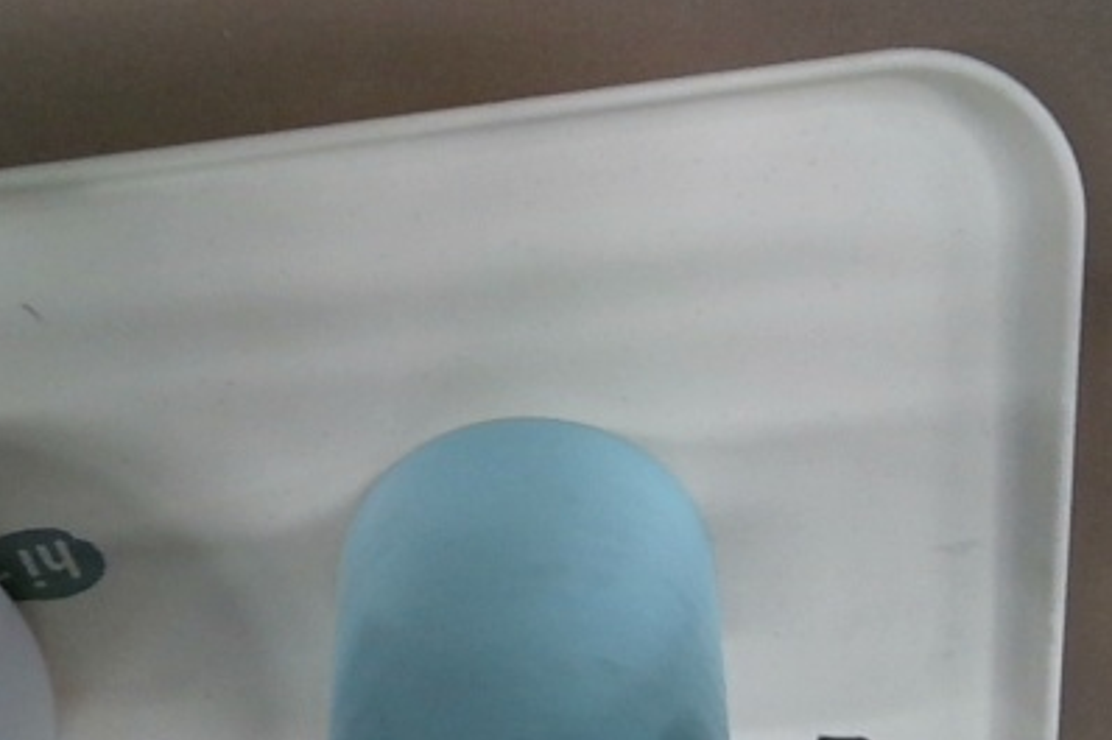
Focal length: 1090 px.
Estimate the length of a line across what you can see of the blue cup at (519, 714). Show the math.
Real size ≈ 5.7 cm
Endpoints: (331, 714), (727, 714)
Size in pixels = 727 - 331 = 396 px
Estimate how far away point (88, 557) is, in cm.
21.0
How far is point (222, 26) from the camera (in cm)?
17.9
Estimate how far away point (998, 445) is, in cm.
21.3
